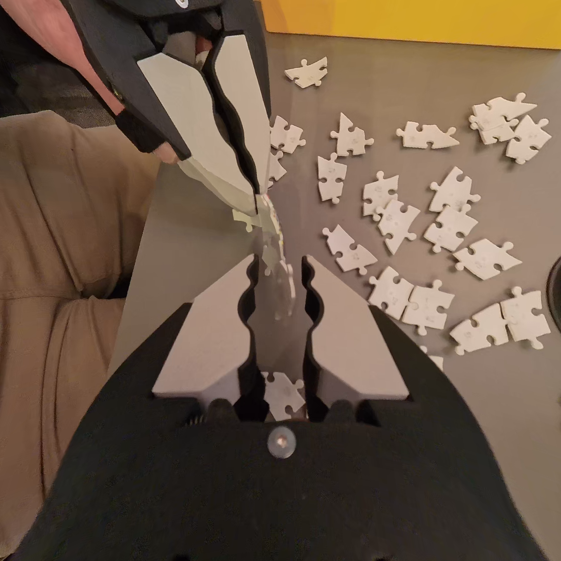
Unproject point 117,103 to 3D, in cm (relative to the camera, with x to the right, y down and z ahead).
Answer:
(-8.6, -9.3, 12.4)

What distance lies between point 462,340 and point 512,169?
142 millimetres

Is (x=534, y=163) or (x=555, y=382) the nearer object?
(x=555, y=382)

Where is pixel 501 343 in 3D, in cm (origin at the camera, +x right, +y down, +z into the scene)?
(14.5, 4.1, 15.5)

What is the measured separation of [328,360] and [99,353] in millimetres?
262

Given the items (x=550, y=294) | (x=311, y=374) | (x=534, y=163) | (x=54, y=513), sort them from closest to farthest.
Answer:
(x=54, y=513) → (x=311, y=374) → (x=550, y=294) → (x=534, y=163)

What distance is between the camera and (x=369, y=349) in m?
0.076

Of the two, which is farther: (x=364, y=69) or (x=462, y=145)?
(x=364, y=69)

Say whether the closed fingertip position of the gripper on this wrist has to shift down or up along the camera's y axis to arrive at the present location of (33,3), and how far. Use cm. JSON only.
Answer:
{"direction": "up", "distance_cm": 10.9}

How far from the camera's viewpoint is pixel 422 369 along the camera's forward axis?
70mm

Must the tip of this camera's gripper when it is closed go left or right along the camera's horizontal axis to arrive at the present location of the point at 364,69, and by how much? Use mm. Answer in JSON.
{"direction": "right", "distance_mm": 77}

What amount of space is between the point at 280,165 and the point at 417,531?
0.708 ft

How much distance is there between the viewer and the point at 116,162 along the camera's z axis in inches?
11.16

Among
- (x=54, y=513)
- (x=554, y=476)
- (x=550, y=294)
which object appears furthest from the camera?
(x=550, y=294)

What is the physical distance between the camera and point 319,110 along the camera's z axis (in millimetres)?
213

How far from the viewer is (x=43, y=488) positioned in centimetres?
20.1

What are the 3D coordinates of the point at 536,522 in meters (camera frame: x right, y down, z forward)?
(0.145, 0.138, 0.134)

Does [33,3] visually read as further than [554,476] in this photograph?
No

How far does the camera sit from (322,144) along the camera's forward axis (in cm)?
20.5

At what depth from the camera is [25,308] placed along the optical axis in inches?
9.06

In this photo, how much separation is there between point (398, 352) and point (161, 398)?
7.0cm

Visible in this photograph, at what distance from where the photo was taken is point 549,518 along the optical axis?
0.134 m

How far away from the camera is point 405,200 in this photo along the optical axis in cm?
18.6

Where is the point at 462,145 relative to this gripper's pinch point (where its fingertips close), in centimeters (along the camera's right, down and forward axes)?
(14.8, -9.5, 3.9)

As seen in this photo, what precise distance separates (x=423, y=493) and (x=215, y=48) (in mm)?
187

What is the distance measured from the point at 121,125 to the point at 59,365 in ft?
0.783

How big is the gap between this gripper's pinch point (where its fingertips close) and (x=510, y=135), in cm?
20.9
